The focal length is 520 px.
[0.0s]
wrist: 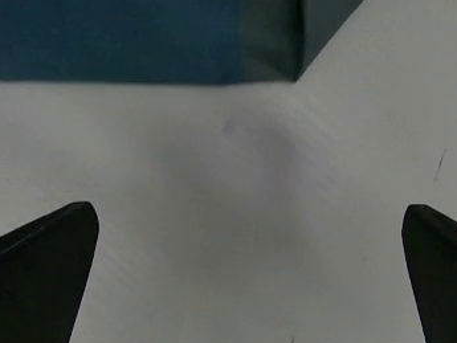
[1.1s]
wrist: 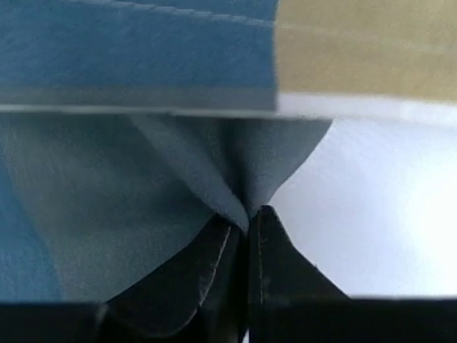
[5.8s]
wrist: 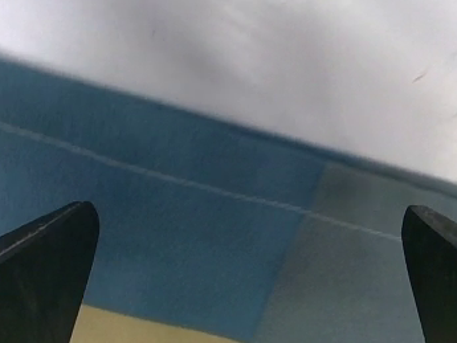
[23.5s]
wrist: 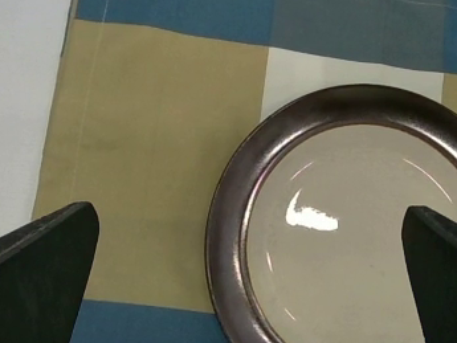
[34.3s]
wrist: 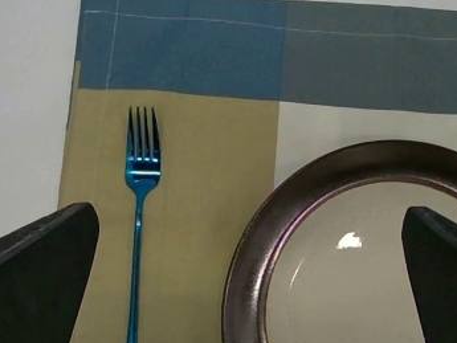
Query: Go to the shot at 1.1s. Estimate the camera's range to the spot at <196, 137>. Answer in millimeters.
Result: 151
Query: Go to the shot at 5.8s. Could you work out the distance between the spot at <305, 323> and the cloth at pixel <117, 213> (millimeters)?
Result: 84
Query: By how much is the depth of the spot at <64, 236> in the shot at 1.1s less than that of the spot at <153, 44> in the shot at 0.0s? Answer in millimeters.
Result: 79
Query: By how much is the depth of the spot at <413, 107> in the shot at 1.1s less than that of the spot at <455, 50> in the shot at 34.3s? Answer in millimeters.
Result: 203
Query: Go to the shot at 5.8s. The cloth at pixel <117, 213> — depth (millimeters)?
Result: 177
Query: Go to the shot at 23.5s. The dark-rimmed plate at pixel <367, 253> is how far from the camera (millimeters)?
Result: 350
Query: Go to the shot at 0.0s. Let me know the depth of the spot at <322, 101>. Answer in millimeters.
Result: 252
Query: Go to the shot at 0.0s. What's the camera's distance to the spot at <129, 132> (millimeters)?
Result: 247
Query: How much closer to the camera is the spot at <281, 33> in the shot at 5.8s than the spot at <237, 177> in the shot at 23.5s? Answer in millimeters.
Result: 177
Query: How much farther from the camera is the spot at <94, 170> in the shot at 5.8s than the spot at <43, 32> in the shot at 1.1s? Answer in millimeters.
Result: 27
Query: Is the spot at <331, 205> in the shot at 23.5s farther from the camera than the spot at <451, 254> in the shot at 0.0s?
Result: Yes.
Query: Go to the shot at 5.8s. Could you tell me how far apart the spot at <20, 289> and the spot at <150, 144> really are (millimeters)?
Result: 71
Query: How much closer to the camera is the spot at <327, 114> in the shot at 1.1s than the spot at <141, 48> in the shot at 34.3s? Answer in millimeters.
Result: 216
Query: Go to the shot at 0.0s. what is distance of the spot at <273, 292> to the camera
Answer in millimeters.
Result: 259
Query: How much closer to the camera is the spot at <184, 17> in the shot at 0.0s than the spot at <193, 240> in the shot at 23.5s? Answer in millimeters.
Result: 122
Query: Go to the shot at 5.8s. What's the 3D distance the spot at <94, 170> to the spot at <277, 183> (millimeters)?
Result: 61
